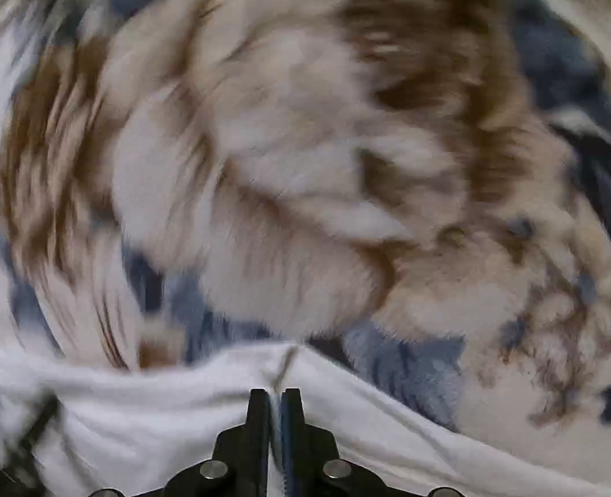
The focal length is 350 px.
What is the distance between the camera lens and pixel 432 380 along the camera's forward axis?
0.090 metres

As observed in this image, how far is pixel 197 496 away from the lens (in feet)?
0.185

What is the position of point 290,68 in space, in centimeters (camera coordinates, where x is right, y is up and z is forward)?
(-0.3, 4.8, 8.7)

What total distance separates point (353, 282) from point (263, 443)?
0.158 feet

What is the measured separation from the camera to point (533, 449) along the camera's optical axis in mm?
82

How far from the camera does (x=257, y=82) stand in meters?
0.091

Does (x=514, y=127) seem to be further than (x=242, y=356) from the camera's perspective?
No

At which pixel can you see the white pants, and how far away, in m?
(174,416), 0.108 m

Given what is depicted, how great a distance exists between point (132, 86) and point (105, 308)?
0.082 metres

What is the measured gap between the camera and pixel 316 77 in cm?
8.6

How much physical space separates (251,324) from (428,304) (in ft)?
0.169

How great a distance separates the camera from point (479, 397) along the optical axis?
0.086m

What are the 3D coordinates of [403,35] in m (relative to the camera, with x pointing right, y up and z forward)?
(0.026, 0.056, 0.078)

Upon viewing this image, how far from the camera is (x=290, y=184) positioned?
0.094 metres

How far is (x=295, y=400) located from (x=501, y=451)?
6.8cm

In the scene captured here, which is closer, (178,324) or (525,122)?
(525,122)

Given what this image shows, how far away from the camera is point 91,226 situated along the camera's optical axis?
0.373ft
